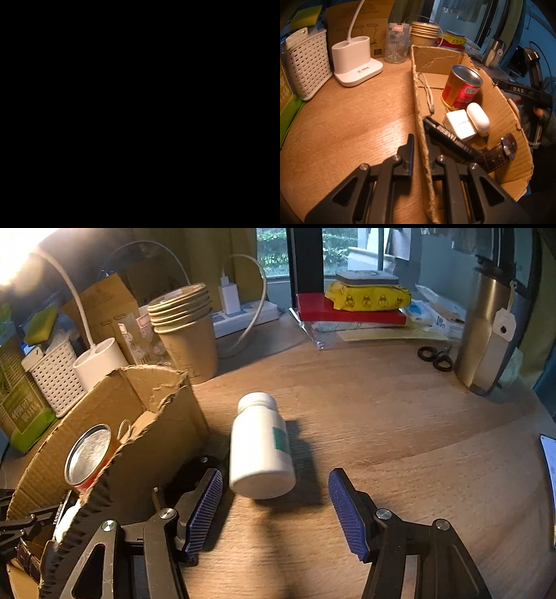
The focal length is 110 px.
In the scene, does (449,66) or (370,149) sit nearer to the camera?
(370,149)

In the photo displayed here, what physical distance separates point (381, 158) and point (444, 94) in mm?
134

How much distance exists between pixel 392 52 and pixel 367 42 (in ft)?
0.22

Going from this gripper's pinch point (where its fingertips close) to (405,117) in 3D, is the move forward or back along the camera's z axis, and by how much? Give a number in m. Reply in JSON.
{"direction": "forward", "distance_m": 0.021}

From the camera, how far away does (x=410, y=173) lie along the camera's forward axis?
0.218 feet

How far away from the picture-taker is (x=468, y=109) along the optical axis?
136mm

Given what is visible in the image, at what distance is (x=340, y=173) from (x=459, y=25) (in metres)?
2.81

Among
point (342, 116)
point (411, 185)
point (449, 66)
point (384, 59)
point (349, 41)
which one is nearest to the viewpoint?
point (411, 185)

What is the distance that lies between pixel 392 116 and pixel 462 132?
0.10 meters

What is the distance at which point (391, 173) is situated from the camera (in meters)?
0.06

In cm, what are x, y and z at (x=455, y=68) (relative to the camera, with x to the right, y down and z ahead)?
(5.8, -6.4, 14.3)

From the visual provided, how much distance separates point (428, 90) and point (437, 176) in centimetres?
15.5

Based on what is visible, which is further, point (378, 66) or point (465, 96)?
point (378, 66)

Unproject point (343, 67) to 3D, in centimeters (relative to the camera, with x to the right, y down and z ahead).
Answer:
(-14.9, -8.9, 16.4)

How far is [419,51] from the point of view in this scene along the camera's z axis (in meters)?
0.19

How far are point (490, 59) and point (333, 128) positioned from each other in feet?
1.92

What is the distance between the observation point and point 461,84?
134 millimetres

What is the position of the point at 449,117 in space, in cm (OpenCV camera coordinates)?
(4.3, 0.7, 13.6)

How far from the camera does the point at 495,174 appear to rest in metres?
0.10

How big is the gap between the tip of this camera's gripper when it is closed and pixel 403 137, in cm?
1.7

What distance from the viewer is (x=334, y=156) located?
93mm

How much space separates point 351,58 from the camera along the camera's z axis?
0.17m

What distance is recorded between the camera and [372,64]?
207 millimetres

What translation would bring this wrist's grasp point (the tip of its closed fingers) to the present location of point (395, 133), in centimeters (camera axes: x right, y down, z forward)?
(-2.7, -0.6, 0.2)

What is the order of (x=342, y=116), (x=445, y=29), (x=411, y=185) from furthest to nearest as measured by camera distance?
(x=445, y=29) > (x=342, y=116) > (x=411, y=185)

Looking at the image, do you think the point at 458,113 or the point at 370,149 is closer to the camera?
the point at 370,149

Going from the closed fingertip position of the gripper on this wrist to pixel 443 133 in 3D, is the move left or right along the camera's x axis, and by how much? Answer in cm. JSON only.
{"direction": "right", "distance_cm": 2.9}
